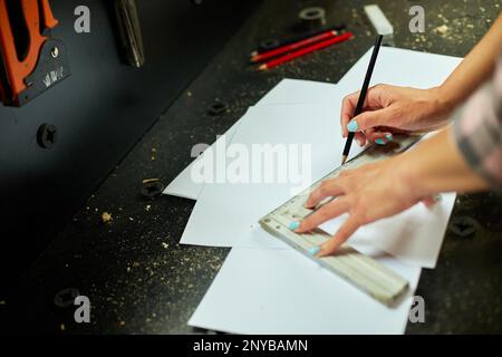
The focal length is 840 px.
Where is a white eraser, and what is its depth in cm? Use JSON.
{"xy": [378, 20], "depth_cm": 129.4}
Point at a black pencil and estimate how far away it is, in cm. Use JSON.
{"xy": [363, 95], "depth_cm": 103.0}
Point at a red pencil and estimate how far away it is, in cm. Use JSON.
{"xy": [306, 50], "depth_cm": 125.3}
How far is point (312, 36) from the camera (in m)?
1.280
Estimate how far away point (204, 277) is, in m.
0.915
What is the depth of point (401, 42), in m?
1.240
